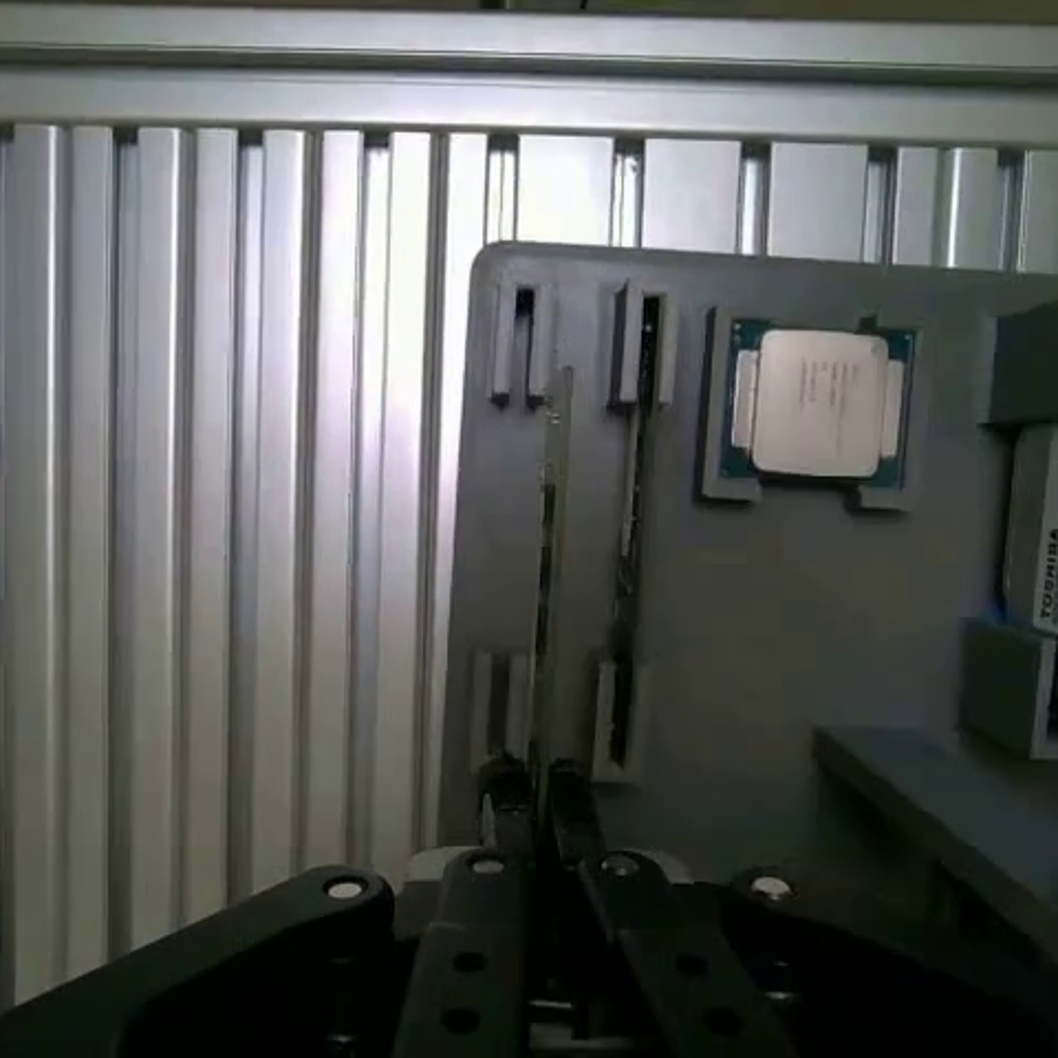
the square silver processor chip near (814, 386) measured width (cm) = 5
